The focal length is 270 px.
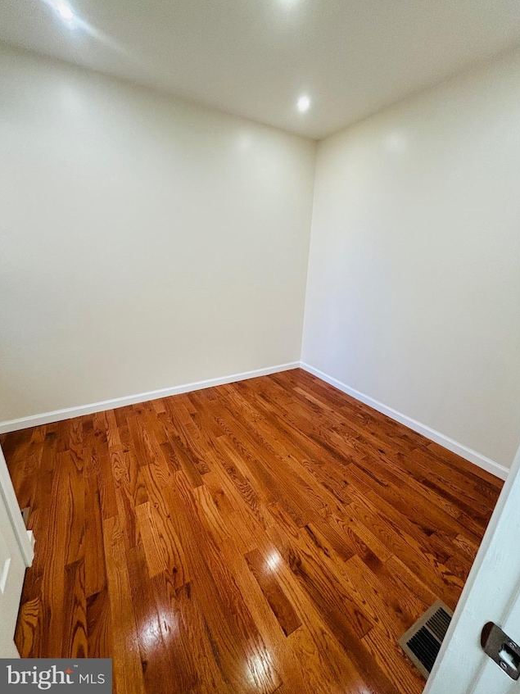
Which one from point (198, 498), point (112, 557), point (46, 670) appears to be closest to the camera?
point (46, 670)

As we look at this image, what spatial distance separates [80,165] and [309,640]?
9.89 ft

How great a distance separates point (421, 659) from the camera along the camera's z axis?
996mm

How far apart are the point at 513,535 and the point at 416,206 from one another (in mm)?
2371

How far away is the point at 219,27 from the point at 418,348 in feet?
8.10

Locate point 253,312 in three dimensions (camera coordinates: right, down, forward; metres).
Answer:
(-0.07, -0.38, 3.05)

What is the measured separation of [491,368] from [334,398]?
1.34 m

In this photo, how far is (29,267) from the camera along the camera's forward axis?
1.99m

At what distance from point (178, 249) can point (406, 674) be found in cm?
282

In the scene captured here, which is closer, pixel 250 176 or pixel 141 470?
pixel 141 470

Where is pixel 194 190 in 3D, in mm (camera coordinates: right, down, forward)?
(-578, -1378, 2411)

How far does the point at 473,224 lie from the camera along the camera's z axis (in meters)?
1.86

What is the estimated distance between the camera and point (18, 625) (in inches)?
40.8

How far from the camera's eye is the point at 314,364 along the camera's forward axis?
340 centimetres

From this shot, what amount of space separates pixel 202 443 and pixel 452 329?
6.81 ft

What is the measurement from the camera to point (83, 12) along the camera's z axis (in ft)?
4.73

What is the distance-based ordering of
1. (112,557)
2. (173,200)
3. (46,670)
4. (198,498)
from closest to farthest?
(46,670)
(112,557)
(198,498)
(173,200)

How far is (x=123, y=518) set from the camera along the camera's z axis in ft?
4.92

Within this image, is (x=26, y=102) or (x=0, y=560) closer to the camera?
(x=0, y=560)

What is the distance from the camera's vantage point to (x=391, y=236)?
234cm

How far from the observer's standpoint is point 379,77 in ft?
6.10

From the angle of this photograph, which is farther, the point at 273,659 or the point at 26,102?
the point at 26,102

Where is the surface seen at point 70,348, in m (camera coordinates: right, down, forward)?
(-1.56, 0.01, 2.26)
